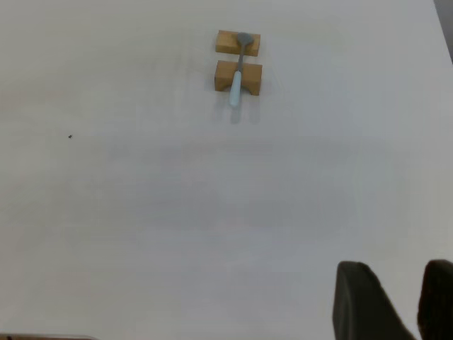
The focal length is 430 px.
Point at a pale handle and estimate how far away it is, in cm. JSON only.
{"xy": [235, 92], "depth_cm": 56.7}
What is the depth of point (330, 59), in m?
0.620
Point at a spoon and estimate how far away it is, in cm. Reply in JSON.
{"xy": [244, 38], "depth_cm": 62.4}
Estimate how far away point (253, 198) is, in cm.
51.3
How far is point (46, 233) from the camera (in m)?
0.490
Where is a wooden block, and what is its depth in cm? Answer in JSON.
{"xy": [227, 44], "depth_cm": 62.0}
